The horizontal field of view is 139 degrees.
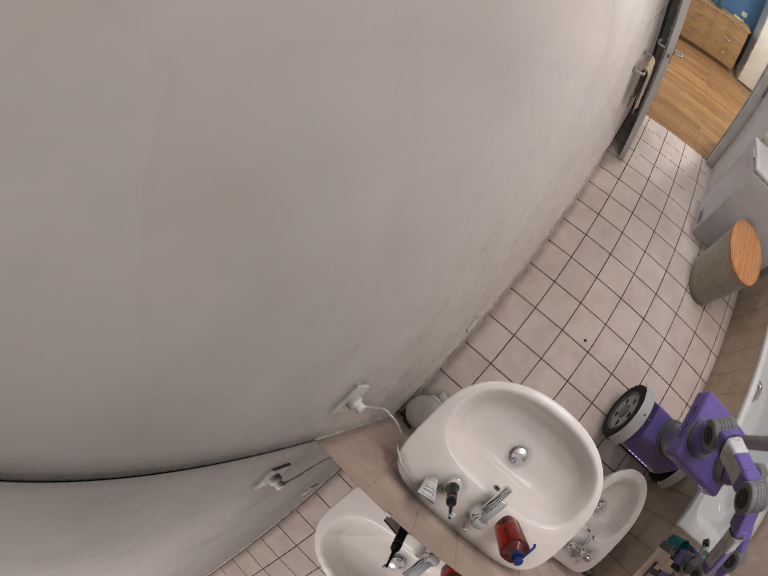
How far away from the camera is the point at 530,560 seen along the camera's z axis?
0.62m

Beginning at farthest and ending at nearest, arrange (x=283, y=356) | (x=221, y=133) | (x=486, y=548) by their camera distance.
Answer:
(x=486, y=548)
(x=283, y=356)
(x=221, y=133)

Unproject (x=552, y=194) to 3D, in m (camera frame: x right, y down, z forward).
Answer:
(0.598, -0.332, 0.981)

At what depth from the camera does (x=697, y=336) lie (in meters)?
1.32

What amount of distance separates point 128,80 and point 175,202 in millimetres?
71

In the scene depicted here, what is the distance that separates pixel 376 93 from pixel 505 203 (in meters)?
0.47

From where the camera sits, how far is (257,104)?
0.14 m

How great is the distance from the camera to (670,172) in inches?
65.96

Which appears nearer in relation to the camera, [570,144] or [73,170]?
[73,170]

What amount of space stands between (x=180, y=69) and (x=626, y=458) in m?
2.17

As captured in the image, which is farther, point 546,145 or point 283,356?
point 546,145

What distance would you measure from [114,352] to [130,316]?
3.3 cm

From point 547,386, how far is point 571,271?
70.2 centimetres

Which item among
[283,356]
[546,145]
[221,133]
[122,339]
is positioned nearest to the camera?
[221,133]

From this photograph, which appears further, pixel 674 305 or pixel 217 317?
pixel 674 305

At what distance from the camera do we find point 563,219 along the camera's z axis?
1.79 meters

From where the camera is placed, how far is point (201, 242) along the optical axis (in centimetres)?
16.7

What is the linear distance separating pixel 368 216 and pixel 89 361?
0.25m

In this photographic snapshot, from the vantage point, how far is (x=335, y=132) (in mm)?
189

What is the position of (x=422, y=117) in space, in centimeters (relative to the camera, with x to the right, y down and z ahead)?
(3.3, -14.4, 24.0)

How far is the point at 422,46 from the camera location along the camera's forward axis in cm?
18.2

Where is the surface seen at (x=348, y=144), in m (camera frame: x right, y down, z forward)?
(-0.025, -0.100, 0.205)

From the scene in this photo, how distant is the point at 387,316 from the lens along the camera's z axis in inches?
19.47
